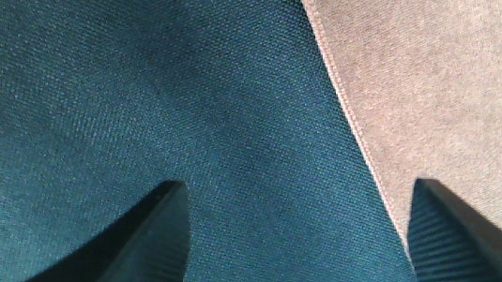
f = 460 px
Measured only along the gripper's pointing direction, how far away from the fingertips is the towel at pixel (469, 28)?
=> About 12.0 centimeters, forward only.
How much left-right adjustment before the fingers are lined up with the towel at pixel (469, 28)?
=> It comes to 8.5 centimeters right.
